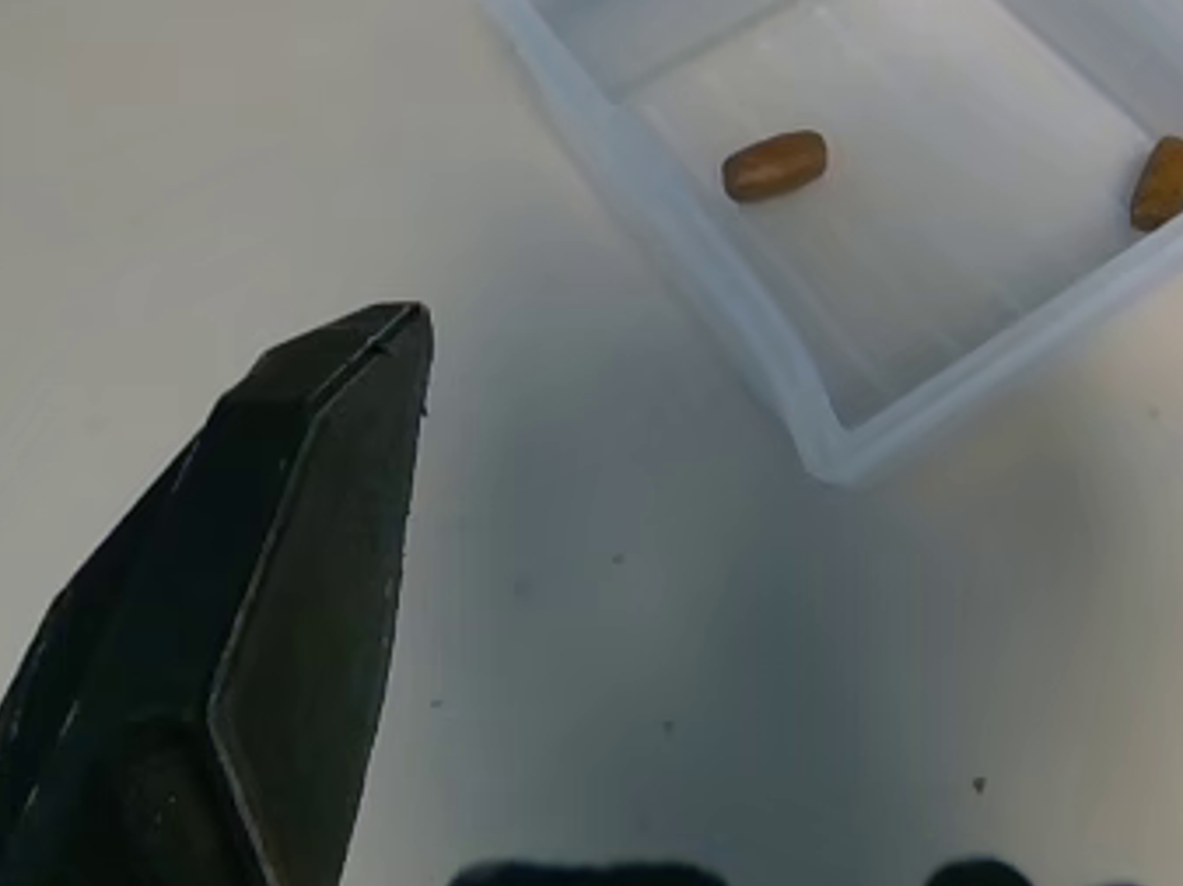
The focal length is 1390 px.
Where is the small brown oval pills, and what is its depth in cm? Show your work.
Position in the image: (778, 169)
Edges: (727, 183), (827, 150)
Apparent size = √((827 - 727)² + (183 - 150)²) = 105 px
Physical size ≈ 1.8 cm
Depth = focal length × physical size / apparent size = 1390 × 1.8 / 105 = 23.8 cm
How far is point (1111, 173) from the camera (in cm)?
23.8
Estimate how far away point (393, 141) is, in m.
0.260
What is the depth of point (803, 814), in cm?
18.2
